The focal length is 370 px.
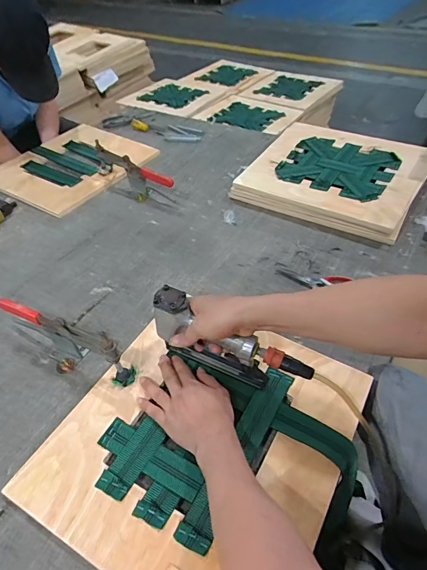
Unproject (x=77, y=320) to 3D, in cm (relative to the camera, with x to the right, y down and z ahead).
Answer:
(-27.6, 7.3, 75.6)

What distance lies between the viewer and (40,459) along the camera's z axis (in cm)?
54.7

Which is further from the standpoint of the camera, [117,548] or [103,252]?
[103,252]

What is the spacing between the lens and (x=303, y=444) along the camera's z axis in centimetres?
53.0

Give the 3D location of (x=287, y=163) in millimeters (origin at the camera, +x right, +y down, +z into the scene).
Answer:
(202, -328, 1012)

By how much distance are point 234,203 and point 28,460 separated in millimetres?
741

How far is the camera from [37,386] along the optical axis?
65.5 cm

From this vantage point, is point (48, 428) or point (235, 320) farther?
point (48, 428)

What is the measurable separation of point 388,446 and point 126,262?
25.46 inches

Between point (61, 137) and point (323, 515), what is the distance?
4.552 ft

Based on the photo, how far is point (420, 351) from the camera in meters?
0.417

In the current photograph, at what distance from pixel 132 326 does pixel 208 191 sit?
500 millimetres

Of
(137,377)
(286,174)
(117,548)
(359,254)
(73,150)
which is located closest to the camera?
(117,548)

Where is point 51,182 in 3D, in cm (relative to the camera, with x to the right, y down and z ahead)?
(-48.6, -30.6, 112.2)

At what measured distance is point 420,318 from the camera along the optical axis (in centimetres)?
41.2

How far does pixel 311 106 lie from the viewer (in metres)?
1.788

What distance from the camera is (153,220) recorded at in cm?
99.0

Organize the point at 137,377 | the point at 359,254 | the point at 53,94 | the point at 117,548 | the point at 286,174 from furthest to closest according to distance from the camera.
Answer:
the point at 53,94
the point at 286,174
the point at 359,254
the point at 137,377
the point at 117,548

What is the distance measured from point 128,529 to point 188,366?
0.247 meters

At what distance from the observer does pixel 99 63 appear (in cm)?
215.3

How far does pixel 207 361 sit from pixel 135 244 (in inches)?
16.13

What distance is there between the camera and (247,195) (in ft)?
3.227

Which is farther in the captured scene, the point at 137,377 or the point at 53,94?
the point at 53,94
